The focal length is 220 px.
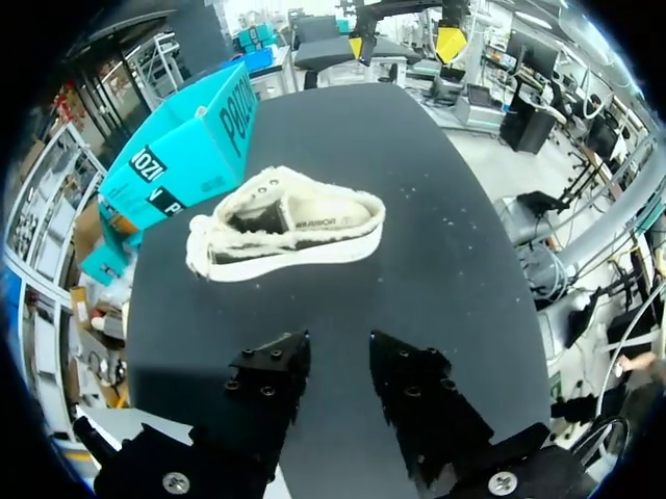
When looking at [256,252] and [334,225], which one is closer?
[256,252]

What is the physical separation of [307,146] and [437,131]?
0.28m

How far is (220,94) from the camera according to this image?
0.26 metres

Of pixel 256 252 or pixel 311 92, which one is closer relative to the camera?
pixel 256 252

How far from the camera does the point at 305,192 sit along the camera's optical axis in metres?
0.24

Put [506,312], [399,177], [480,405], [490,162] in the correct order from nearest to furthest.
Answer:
[480,405], [506,312], [399,177], [490,162]

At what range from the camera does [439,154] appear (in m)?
0.35

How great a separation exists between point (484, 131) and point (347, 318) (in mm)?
2158

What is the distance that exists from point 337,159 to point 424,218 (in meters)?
0.18

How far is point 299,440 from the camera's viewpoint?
0.594 ft

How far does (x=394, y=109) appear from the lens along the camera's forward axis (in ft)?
1.42

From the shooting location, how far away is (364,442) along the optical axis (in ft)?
0.58

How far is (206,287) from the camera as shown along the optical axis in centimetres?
27.3

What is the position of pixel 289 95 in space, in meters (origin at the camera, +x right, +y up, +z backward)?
(-0.148, 0.482, -0.521)

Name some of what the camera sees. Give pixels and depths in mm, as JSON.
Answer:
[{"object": "shoe", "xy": [286, 222], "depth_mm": 228}]

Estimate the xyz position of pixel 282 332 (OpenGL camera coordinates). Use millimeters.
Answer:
(-66, -89, -240)

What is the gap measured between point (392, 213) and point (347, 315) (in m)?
0.15

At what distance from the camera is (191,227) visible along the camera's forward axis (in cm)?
22.7
